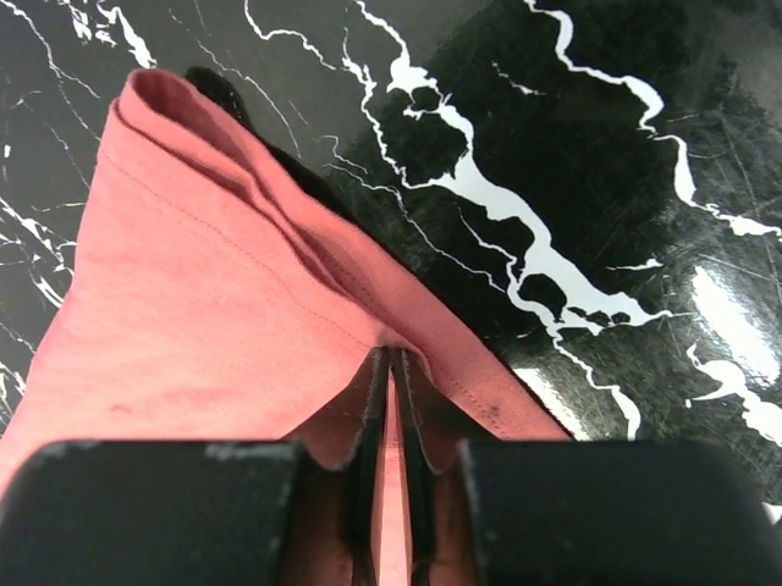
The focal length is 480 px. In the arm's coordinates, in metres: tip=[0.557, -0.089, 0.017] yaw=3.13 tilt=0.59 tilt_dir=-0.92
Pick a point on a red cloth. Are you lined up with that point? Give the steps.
Red cloth: at (226, 304)
Going straight down, the gripper lands at: (390, 360)
Gap right in the image ≈ -0.061 m
Gap up in the image ≈ 0.010 m
Image right, in the arm's axes = (cos(yaw), sin(yaw)) = (cos(3.13), sin(3.13)) = (-1.000, 0.012)
Image up, in the arm's axes = (-sin(yaw), cos(yaw)) = (-0.012, -1.000)
Move = gap right × image right + gap up × image up = -0.061 × (-1.000, 0.012) + 0.010 × (-0.012, -1.000) = (0.061, -0.011) m
Target = tip + move = (0.557, -0.089) + (0.061, -0.011) = (0.618, -0.100) m
Length of the move = √(0.061² + (-0.011)²) = 0.062 m
Lined up (within 0.02 m)? 0.062 ≥ 0.02, so no
